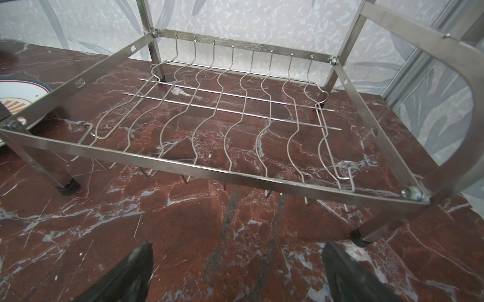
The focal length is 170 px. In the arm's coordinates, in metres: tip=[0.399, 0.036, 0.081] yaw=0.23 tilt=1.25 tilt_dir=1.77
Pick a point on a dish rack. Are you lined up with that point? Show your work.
Dish rack: pixel (424, 193)
Where the gripper would land if it went straight down: (229, 278)
Offset right in the image ~ 0.127 m
Offset up in the image ~ 0.033 m
Image right, in the arm's axes = (cos(yaw), sin(yaw)) = (cos(0.23), sin(0.23)) = (0.974, 0.228)
Image up, in the arm's axes = (-sin(yaw), cos(yaw)) = (-0.228, 0.974)
Move = offset right * image right + offset up * image up = 0.127 * (0.974, 0.228) + 0.033 * (-0.228, 0.974) = (0.116, 0.061) m
Goal = tip + move = (0.399, 0.036) + (0.116, 0.061) = (0.515, 0.097) m
Distance to move = sqrt(0.116**2 + 0.061**2) = 0.131 m
Lined up (within 0.02 m)? 0.131 >= 0.02, so no
